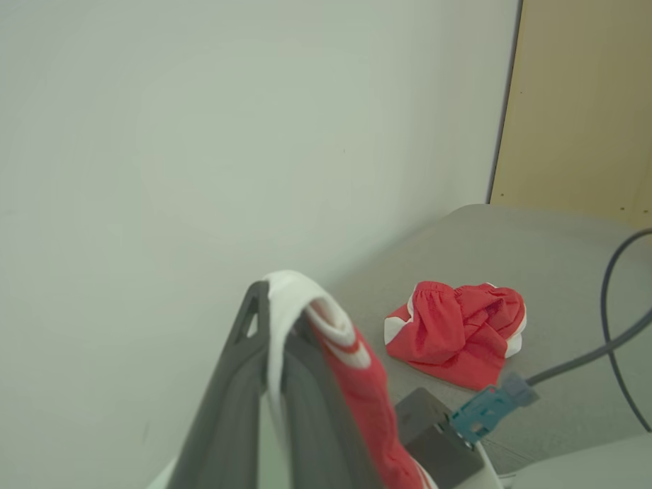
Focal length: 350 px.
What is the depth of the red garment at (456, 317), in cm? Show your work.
Real span ≈ 12.7 cm
Edges: (435, 376), (469, 285)
Apparent span = √((469 - 435)² + (376 - 285)²) = 97 px
Depth = focal length × real span / apparent span = 350 × 12.7 / 97 = 45.8 cm
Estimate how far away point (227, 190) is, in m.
0.57
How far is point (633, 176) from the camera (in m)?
1.26
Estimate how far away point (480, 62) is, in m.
1.23
